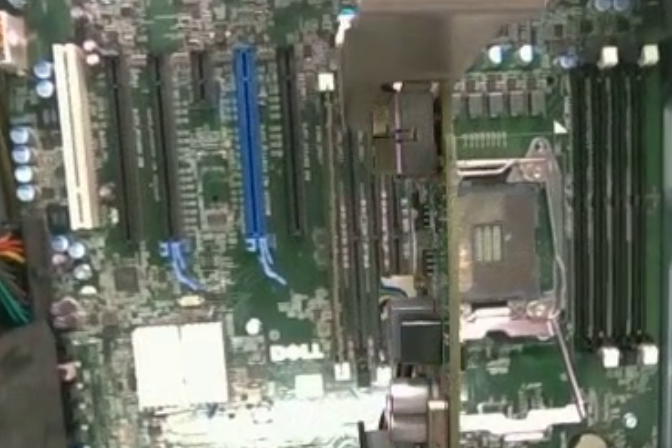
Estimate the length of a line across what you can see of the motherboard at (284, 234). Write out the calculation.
True size ≈ 30.6 cm
Edge pixels: (52, 265), (660, 184)
Apparent size = √((660 - 52)² + (265 - 184)²) = 613 px
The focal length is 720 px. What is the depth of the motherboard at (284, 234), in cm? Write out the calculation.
Distance = focal length × true size / apparent size = 720 × 30.6 / 613 = 35.9 cm
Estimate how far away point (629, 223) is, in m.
0.36
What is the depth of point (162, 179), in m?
0.34
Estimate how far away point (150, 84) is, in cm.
34.5
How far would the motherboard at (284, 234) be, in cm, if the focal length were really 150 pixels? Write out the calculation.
Distance = focal length × true size / apparent size = 150 × 30.6 / 613 = 7.5 cm
